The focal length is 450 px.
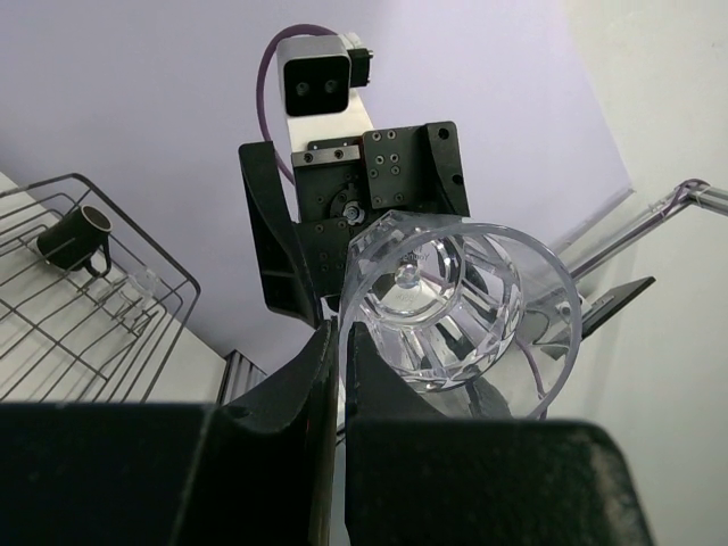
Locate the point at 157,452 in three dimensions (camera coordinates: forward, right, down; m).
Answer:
(0.033, -0.015, 0.013)

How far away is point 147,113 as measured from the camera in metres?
0.715

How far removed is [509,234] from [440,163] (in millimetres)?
139

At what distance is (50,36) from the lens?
655mm

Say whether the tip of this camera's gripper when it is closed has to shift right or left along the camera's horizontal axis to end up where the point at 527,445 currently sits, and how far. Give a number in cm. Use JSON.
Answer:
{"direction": "right", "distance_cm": 1.8}

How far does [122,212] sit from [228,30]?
33.6 cm

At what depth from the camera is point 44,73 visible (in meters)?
0.673

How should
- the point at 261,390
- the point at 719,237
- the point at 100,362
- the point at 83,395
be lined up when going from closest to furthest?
1. the point at 261,390
2. the point at 83,395
3. the point at 100,362
4. the point at 719,237

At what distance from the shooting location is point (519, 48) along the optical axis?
75.6 cm

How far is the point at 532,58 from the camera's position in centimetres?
76.6

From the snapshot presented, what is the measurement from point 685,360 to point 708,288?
22.0cm

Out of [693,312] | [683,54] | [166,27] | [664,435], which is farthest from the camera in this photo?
[664,435]

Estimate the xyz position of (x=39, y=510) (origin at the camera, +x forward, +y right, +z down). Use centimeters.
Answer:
(3.0, -2.2, 1.6)

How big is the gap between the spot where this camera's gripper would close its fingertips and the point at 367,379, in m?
0.057

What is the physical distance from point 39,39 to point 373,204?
2.231 ft

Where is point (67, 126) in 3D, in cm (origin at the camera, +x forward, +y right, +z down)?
(70.7, -47.3, -23.9)

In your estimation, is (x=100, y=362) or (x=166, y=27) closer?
(x=100, y=362)

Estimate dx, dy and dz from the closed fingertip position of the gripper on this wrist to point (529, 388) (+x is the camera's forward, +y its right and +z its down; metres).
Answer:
(0.011, 0.066, 0.023)

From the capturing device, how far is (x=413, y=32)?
722 millimetres

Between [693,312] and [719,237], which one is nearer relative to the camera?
[719,237]

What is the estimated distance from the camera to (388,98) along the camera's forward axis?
75.9 centimetres

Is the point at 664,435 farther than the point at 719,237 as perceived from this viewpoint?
Yes

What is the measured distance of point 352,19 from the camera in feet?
2.302

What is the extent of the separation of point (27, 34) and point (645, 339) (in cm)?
140.7

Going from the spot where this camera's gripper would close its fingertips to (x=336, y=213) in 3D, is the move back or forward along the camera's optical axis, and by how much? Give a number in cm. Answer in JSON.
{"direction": "forward", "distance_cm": 14.9}

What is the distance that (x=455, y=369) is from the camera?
0.564ft

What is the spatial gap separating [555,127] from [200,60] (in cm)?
63.2
